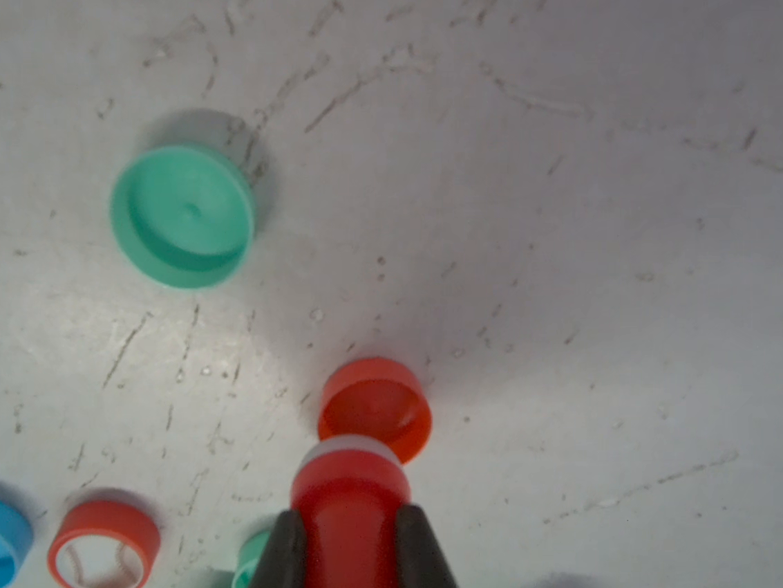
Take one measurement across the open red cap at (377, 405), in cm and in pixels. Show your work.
Real span ≈ 2.6 cm
Endpoints: (324, 390), (432, 421)
Span in pixels = √((432 − 324)² + (421 − 390)²) = 112 px
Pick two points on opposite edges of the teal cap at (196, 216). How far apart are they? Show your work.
Real span ≈ 2.7 cm
Endpoints: (110, 216), (254, 216)
Span in pixels = 254 − 110 = 144 px
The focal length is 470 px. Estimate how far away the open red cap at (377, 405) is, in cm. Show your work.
Distance from the camera = focal length × real span ÷ span in pixels = 470 × 2.6 ÷ 112 = 10.9 cm
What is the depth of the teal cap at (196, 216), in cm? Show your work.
Distance from the camera = focal length × real span ÷ span in pixels = 470 × 2.7 ÷ 144 = 8.8 cm
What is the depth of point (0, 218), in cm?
9.4
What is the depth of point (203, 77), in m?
0.085
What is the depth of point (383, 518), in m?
0.090
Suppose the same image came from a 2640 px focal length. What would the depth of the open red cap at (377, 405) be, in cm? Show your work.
Distance from the camera = focal length × real span ÷ span in pixels = 2640 × 2.6 ÷ 112 = 61.3 cm
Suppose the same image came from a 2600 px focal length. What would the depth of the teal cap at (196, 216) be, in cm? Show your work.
Distance from the camera = focal length × real span ÷ span in pixels = 2600 × 2.7 ÷ 144 = 48.8 cm
